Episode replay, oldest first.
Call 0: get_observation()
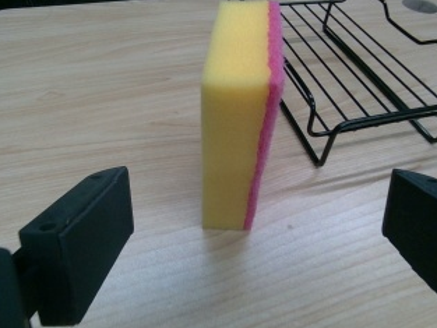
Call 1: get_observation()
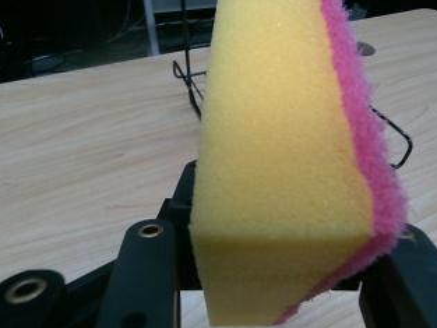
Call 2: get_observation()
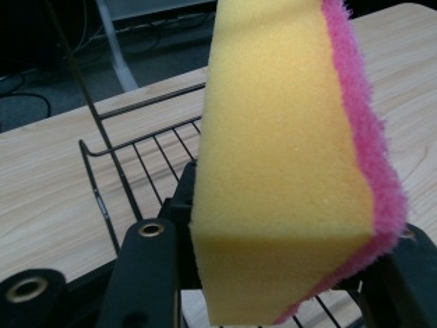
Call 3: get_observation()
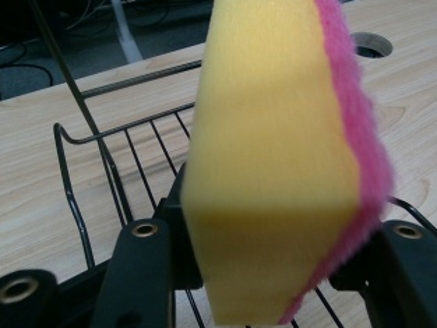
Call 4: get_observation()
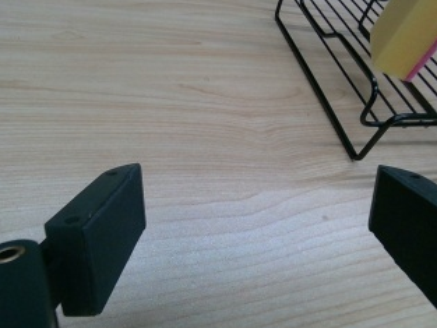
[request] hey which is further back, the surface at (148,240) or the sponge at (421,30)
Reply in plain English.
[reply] It's the sponge at (421,30).
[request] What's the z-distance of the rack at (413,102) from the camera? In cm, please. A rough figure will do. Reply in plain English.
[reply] That's 27 centimeters.
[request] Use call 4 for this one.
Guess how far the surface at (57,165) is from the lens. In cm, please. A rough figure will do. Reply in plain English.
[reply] Around 16 centimeters.
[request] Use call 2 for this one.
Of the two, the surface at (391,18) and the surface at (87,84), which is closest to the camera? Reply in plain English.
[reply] Going with the surface at (391,18).
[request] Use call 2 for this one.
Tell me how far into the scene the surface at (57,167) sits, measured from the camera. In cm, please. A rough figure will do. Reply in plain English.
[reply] 28 centimeters from the camera.
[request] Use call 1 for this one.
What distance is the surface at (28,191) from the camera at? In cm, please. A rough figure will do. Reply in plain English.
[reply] I'd say 27 centimeters.
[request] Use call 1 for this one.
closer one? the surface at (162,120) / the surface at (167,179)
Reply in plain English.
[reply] The surface at (167,179) is nearer.
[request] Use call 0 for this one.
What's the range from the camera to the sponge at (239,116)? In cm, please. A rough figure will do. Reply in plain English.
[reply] Somewhere near 12 centimeters.
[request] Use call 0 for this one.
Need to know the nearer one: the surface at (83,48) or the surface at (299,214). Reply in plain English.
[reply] The surface at (299,214) is in front.
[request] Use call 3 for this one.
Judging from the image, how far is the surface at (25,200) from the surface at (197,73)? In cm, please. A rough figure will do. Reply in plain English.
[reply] 18 centimeters or so.
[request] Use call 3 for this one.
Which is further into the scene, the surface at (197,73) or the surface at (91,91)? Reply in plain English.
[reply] The surface at (197,73), it's more distant.
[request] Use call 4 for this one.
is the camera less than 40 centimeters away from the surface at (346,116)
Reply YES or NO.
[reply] YES
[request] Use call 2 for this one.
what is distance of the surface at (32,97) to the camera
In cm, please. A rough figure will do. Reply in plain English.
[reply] Depth: 144 centimeters.
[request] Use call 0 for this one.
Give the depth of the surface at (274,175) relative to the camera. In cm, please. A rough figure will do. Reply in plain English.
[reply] Depth: 22 centimeters.
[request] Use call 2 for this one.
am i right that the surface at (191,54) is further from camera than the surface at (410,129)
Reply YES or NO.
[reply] YES
